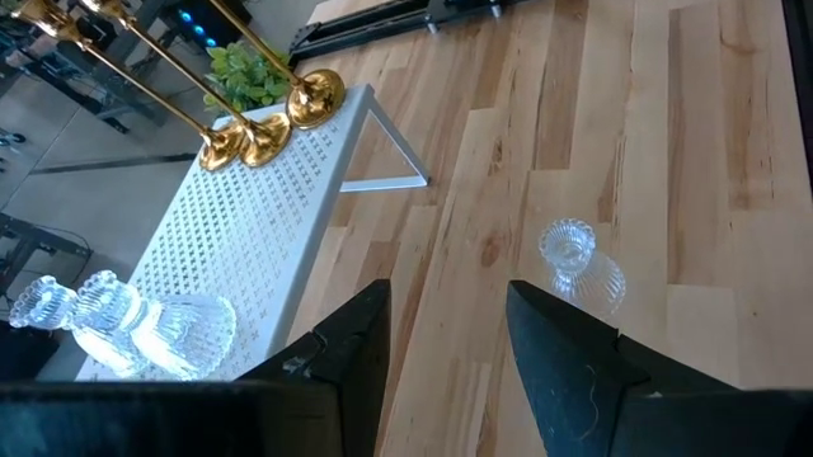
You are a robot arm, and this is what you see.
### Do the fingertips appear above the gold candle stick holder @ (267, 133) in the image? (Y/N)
N

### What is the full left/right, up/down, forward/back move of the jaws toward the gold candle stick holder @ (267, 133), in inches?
Left: 6.1 inches, then up: 0.3 inches, then forward: 12.9 inches

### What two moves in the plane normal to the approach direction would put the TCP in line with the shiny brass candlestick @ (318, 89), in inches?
Left: 3.9 inches, then up: 2.0 inches

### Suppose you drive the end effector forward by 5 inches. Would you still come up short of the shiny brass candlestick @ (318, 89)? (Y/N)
Y

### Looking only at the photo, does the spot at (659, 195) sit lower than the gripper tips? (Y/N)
N

